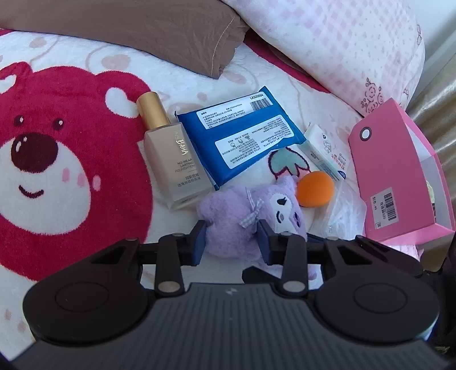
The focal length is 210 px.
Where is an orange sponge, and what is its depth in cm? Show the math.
Position in the image: (315, 188)
Edges: (315, 171), (315, 207)
Apparent span = 207 − 171 = 36 px
Actual span ≈ 3.8 cm
Distance from the camera = focal length × actual span ÷ apparent span = 210 × 3.8 ÷ 36 = 22.2 cm
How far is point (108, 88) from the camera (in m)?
0.181
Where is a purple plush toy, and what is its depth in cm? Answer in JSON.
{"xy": [231, 212], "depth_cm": 14.1}
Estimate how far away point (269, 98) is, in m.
0.241
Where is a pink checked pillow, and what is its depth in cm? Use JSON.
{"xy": [363, 49], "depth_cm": 30.2}
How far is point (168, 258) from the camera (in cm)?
7.9
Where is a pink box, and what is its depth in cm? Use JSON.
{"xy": [395, 161], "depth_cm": 23.0}
